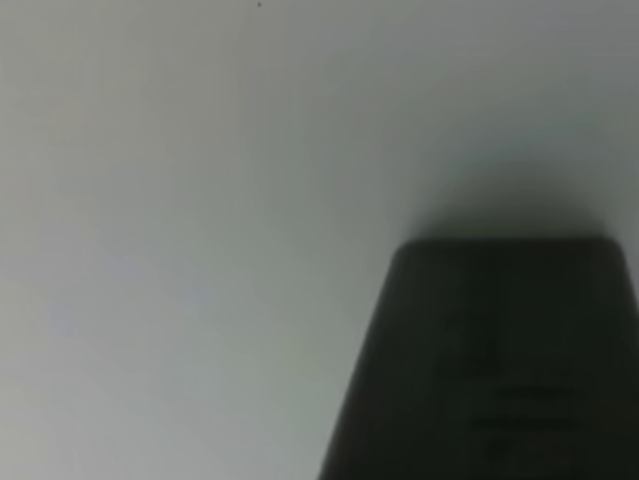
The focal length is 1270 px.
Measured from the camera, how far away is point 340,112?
0.581 feet

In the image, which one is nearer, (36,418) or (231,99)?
(231,99)

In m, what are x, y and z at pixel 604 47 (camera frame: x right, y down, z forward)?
(0.038, -0.026, 0.168)

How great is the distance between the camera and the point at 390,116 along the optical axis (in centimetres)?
17.6

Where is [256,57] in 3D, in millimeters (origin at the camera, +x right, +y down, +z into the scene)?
(-8, -25, 177)

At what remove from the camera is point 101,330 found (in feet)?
0.638

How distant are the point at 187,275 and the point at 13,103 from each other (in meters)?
0.033

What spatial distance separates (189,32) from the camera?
0.177 m

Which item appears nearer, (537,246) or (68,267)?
(537,246)

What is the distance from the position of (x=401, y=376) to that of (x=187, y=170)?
64 millimetres

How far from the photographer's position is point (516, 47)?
0.558 ft

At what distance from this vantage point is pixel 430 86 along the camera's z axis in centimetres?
17.4

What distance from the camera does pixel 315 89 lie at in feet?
0.580

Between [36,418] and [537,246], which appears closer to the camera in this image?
[537,246]

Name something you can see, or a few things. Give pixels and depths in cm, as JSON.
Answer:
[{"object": "bottle", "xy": [499, 453], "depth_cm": 11.2}]

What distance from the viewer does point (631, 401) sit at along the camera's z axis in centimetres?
12.2

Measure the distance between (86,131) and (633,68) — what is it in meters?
0.076

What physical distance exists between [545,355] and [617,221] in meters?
0.048
